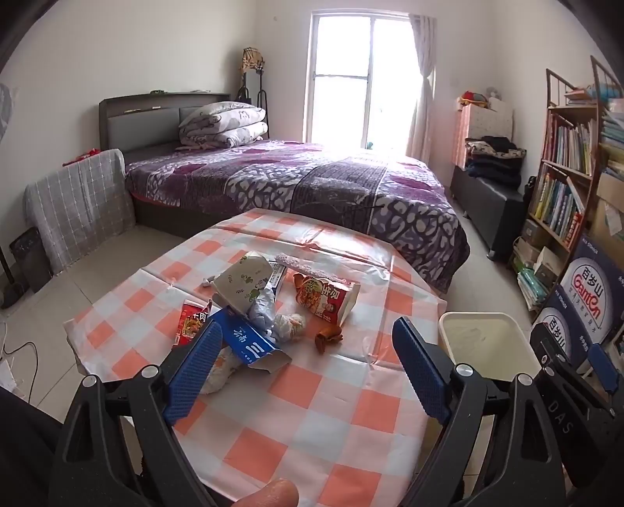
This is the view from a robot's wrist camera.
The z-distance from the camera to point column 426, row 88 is 1.72m.
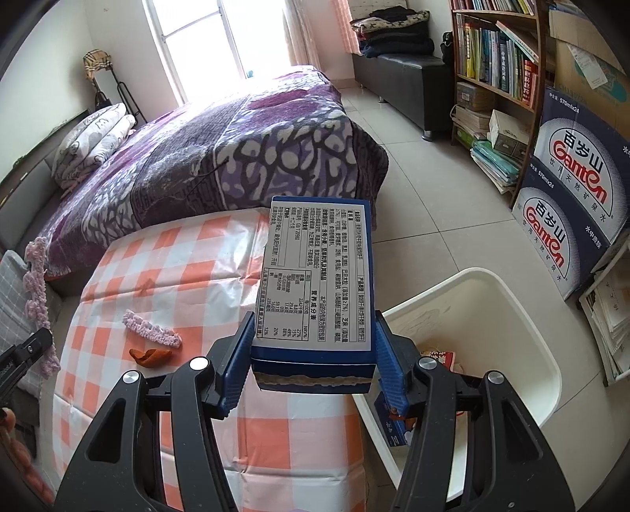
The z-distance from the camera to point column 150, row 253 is 0.40m.
